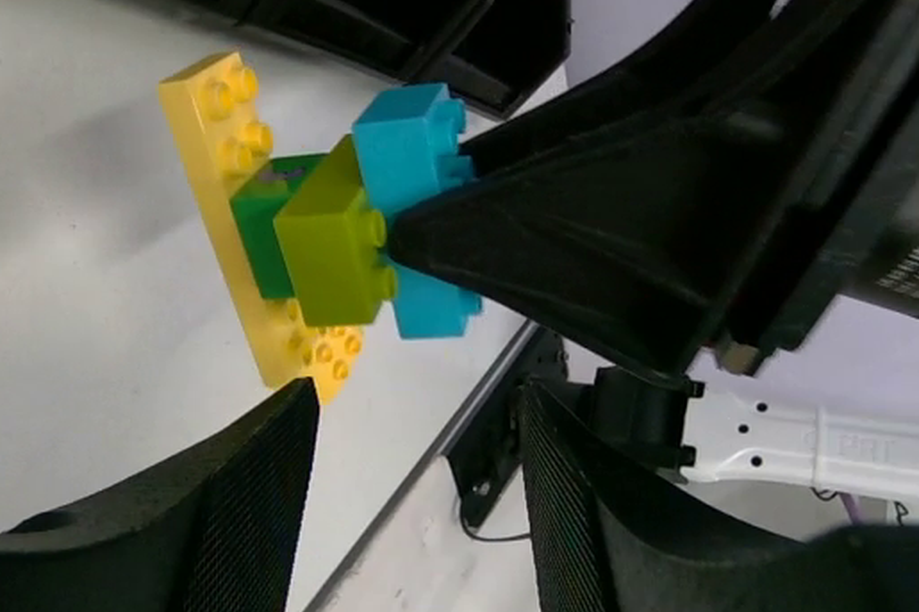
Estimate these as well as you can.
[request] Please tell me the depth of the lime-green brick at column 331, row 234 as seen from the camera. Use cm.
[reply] about 16.3 cm
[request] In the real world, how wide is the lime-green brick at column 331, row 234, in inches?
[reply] about 1.0 in
